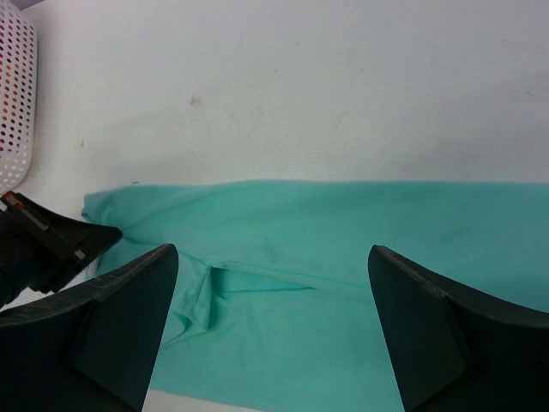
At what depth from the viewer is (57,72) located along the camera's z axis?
1.748 feet

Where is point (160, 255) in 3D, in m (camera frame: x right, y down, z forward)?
(-0.043, 0.020, 0.130)

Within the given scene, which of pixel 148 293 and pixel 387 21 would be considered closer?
pixel 148 293

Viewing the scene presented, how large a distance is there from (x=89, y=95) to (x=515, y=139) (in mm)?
532

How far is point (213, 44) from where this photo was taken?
42.4 centimetres

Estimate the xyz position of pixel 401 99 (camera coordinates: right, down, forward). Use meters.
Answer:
(0.124, -0.102, 0.326)

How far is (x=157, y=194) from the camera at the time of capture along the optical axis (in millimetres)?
415

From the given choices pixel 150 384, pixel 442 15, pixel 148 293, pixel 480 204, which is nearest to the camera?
pixel 148 293

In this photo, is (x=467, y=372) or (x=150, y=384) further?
(x=150, y=384)

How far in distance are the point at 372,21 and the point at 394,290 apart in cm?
32.9

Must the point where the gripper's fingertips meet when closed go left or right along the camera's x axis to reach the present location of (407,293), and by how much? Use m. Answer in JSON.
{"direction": "right", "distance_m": 0.044}

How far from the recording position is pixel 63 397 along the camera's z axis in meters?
0.073

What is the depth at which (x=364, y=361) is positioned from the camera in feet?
0.978

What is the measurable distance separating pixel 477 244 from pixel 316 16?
0.290m

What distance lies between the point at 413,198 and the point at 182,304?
0.265 m

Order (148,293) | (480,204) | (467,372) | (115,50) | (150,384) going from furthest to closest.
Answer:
1. (115,50)
2. (150,384)
3. (480,204)
4. (148,293)
5. (467,372)

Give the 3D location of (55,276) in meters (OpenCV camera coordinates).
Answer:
(-0.227, 0.075, 0.349)

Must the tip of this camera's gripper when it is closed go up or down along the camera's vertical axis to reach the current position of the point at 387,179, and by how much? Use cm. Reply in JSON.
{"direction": "up", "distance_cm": 4.2}

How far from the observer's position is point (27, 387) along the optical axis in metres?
0.063

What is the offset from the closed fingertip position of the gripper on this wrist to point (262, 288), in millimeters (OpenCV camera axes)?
(-7, 67, 195)

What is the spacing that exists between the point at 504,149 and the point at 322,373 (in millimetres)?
254

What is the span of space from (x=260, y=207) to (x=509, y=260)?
22.9 cm

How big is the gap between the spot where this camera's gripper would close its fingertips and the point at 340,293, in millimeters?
191

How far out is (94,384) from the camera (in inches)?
3.28

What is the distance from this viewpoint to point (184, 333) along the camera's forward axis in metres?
0.368

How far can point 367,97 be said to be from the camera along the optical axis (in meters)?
0.339

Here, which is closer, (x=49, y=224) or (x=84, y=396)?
(x=84, y=396)
